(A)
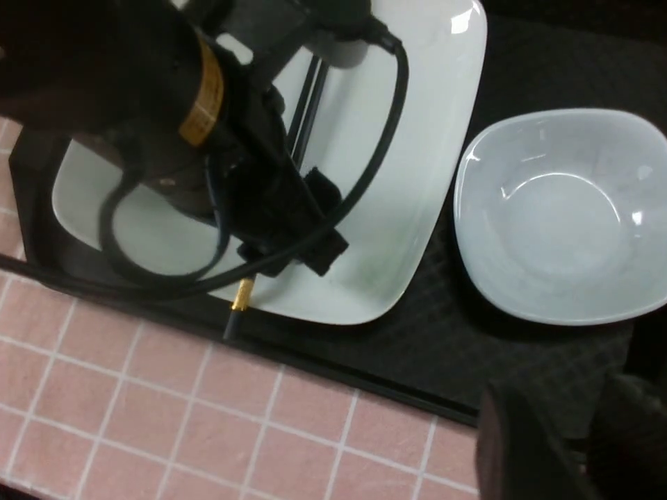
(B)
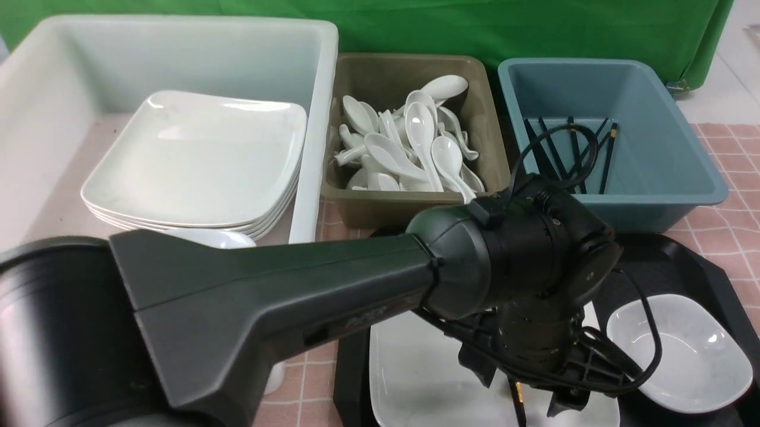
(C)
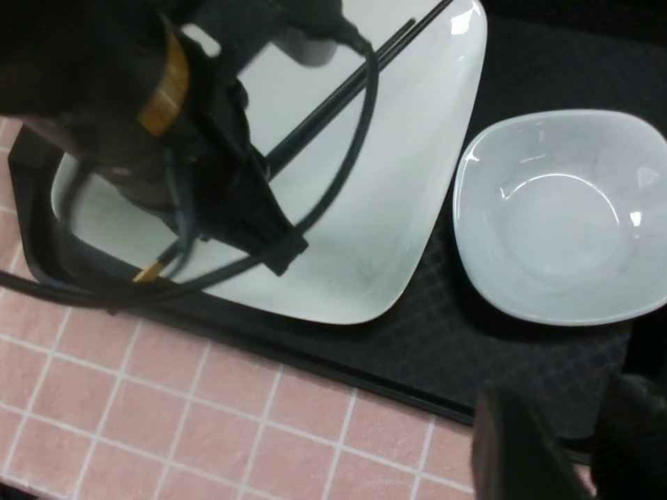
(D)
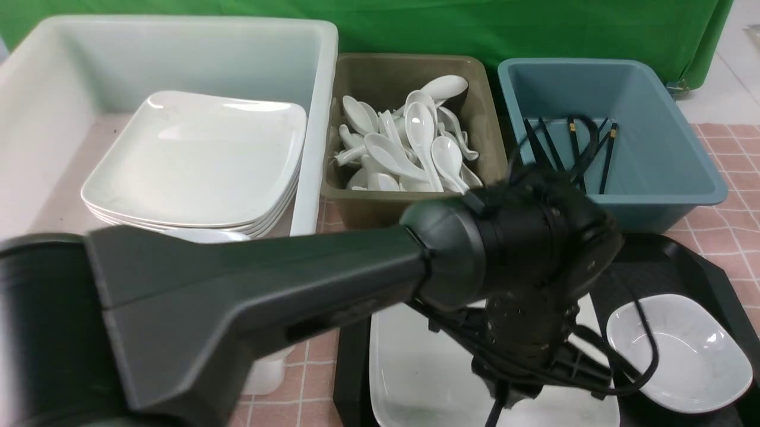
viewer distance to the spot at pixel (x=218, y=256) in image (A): 30.9 cm
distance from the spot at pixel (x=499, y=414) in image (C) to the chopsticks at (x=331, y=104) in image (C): 35.1 cm
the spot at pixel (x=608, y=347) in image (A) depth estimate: 37.8 cm
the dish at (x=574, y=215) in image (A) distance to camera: 39.2 cm
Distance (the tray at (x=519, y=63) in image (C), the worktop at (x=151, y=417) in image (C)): 33.4 cm
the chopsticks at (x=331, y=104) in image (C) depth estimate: 42.3 cm
